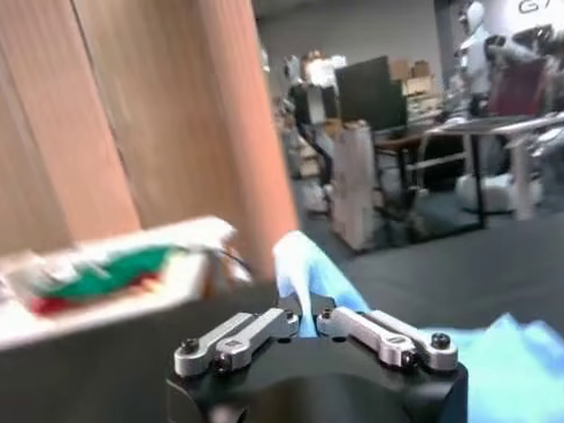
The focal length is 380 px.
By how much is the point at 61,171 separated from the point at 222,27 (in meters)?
1.007

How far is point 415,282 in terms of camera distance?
1.626 ft

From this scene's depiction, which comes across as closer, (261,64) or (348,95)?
(261,64)

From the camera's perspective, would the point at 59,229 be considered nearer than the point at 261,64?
No

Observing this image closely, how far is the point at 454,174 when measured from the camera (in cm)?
390.5

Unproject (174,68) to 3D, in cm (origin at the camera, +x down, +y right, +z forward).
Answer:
(-63.8, -48.1, 169.0)

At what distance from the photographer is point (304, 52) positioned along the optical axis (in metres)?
6.383

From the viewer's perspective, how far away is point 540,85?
62.25 inches

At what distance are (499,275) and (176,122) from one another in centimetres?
154.5

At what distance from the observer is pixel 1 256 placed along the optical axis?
1775 mm

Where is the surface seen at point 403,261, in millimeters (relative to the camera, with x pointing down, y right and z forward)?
(75, 183, 562)

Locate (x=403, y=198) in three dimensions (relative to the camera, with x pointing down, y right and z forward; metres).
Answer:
(-0.082, 0.754, 2.315)

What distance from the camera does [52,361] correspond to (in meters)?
0.515

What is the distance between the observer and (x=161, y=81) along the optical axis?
1672 mm

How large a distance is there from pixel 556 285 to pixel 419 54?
6523 mm

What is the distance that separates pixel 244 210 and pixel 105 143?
28.07 inches

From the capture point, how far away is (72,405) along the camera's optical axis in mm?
411

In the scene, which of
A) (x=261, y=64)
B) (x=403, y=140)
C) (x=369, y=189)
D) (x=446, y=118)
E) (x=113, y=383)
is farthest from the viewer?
(x=446, y=118)

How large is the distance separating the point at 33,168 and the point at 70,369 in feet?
5.413

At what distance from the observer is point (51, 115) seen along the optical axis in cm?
169.7

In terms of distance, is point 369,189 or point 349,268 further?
point 369,189

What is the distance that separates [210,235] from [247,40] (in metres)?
0.769

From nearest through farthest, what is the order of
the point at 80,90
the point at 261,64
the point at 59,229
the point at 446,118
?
the point at 261,64 < the point at 80,90 < the point at 59,229 < the point at 446,118
